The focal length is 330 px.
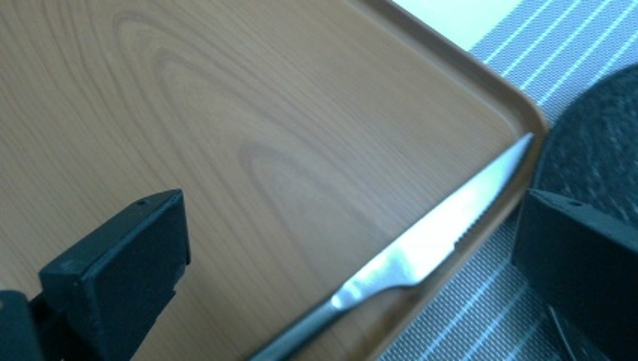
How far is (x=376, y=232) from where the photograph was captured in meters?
0.160

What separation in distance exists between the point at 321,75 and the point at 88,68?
0.145 metres

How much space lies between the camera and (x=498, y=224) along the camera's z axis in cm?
16.0

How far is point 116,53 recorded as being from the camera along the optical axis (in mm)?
205

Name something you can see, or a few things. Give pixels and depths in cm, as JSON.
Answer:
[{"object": "steel knife", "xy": [420, 254], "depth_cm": 15.2}]

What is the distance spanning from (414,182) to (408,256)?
3.8cm

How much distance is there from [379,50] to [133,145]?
0.153 m

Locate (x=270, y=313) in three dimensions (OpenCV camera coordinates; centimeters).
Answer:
(-2.2, 6.1, 15.0)

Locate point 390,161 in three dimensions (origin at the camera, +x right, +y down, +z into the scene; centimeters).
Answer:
(3.8, -1.0, 17.2)

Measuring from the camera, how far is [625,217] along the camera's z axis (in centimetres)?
14.7

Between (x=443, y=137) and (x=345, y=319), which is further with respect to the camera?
(x=443, y=137)

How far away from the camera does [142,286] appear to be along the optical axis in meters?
0.069

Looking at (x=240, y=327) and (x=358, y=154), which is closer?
(x=240, y=327)

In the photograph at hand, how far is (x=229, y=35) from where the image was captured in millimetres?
206

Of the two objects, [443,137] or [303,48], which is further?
[303,48]

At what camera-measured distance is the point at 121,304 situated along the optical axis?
0.062m

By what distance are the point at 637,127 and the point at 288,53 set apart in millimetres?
185

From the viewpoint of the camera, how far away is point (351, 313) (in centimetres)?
14.8
